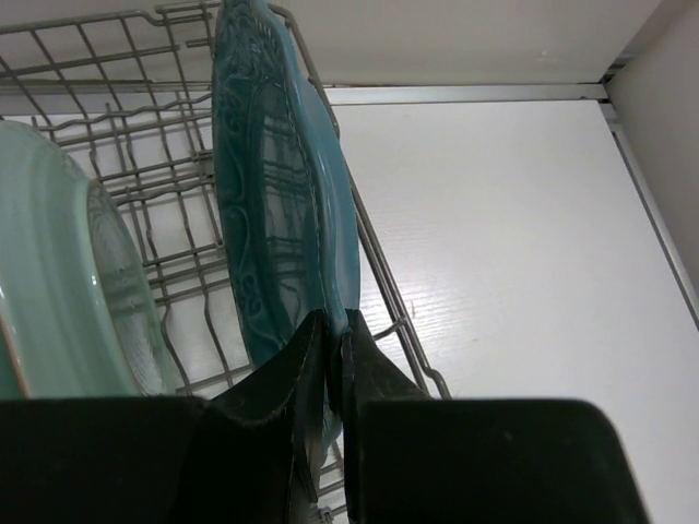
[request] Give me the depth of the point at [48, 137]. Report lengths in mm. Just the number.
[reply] 359
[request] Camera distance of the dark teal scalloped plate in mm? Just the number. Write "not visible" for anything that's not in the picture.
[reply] 174
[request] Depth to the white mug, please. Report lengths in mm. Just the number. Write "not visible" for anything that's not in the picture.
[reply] not visible
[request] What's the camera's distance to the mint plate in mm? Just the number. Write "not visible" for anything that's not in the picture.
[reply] 146
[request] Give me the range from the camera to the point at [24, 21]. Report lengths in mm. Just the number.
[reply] 321
